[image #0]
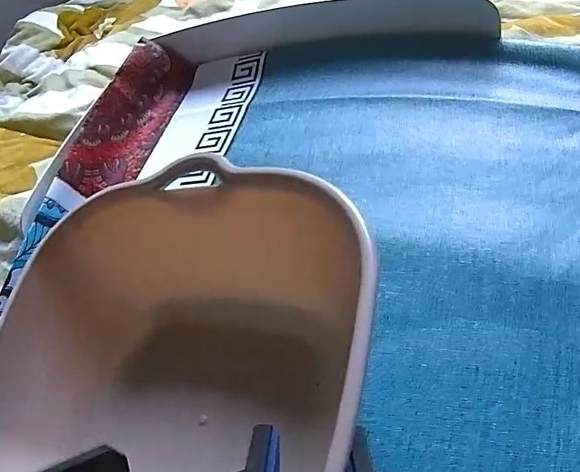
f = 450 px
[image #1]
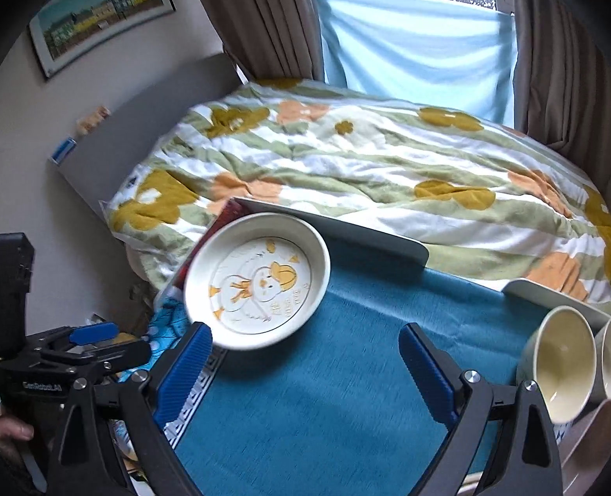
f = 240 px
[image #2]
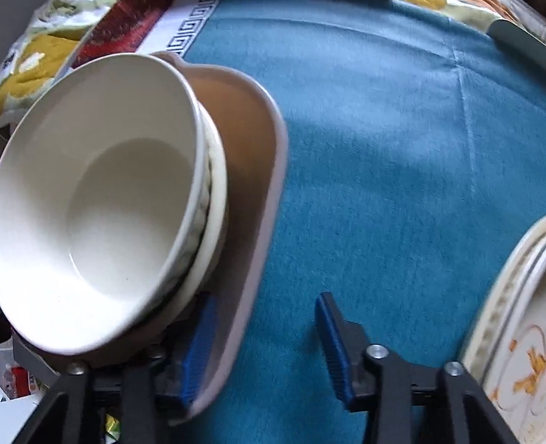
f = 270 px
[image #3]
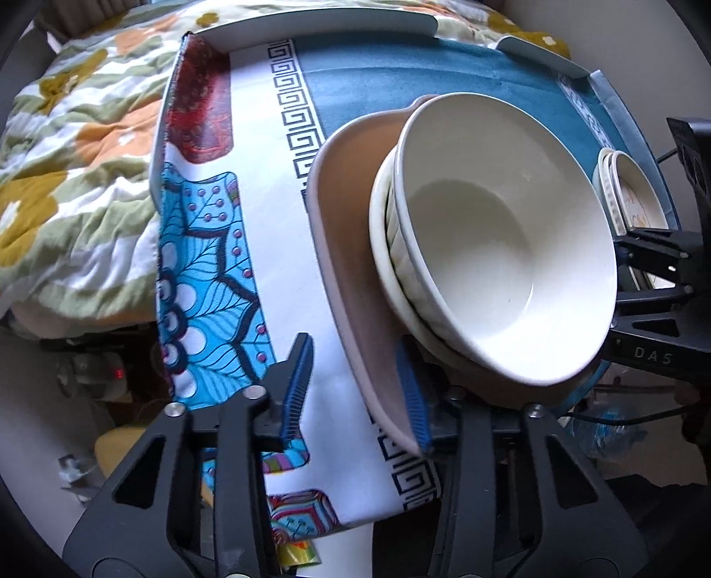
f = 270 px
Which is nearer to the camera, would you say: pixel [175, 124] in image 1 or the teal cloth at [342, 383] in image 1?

teal cloth at [342, 383] in image 1

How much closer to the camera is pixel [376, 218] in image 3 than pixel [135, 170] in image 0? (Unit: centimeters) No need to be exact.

19

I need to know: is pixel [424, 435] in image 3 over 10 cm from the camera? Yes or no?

No

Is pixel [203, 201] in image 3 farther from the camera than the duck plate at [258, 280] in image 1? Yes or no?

No

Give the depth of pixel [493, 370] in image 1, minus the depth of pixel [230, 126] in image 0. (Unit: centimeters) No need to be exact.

-12

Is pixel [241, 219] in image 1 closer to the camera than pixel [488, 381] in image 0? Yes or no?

No

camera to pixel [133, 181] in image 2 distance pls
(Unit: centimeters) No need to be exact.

12

